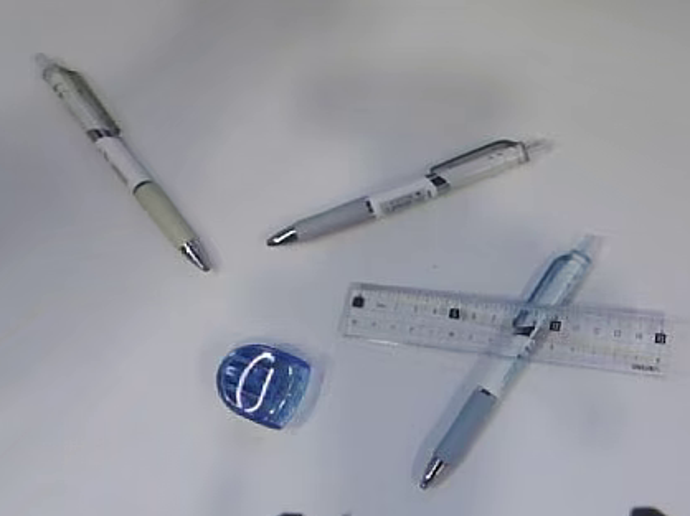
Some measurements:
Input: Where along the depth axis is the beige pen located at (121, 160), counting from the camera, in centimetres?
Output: 41.4
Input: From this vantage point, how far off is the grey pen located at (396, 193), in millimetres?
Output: 404
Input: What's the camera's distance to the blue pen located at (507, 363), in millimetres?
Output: 390
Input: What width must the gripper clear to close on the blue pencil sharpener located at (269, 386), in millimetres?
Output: 44
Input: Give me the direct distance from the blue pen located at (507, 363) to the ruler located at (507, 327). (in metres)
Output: 0.019
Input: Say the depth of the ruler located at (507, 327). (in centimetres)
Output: 39.5
